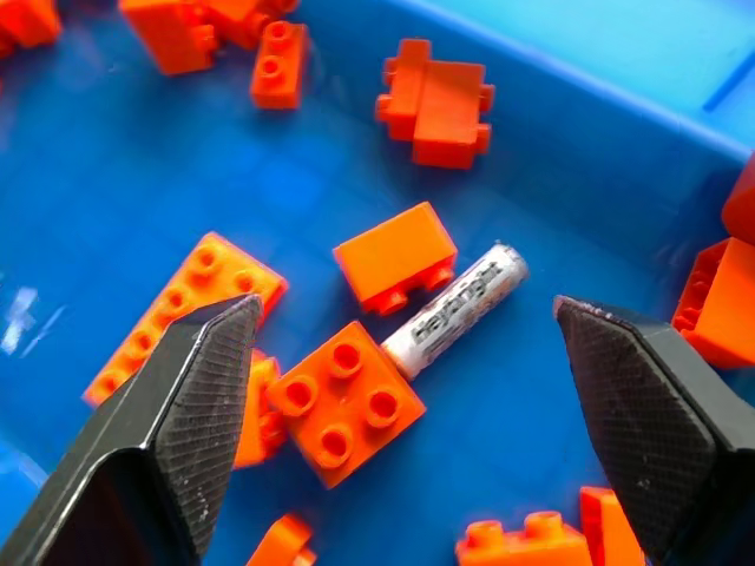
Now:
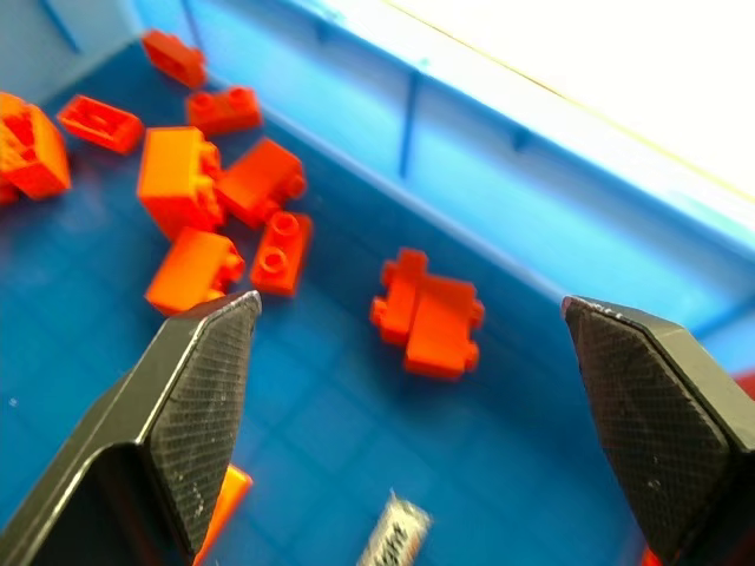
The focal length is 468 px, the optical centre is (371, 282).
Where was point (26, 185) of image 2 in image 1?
[19, 32]
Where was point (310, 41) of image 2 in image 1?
out of view
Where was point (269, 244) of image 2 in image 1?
[265, 54]
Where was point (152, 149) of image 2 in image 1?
out of view
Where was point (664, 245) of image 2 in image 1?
out of view
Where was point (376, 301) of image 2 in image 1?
[381, 97]
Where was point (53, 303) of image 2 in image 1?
[65, 143]
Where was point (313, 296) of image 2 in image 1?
[316, 105]
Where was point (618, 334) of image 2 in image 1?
on the gripper
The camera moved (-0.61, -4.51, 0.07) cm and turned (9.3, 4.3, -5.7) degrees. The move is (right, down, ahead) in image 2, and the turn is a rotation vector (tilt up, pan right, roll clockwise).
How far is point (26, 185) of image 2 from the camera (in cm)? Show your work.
Match in image 1: (19, 32)
Lens distortion: small
With the camera's turn undone = (19, 32) rotated by (-9.3, -4.3, 5.7) degrees = (14, 78)
Disparity in y = 78 − 185 = -107 px
Pixels from centre = 78 − 282 = -204 px
Depth = (focal length × move down − pixels from centre × move ahead) ÷ disparity = (468 × (-4.51) − (-204) × 0.07) ÷ (-107) = (-2110.68 − (-14.28)) ÷ (-107) = -2096.4 ÷ (-107) = 19.6 cm
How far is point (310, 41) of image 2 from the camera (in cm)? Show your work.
Match in image 1: out of view, so can't triangulate
Depth ≈ 16.1 cm
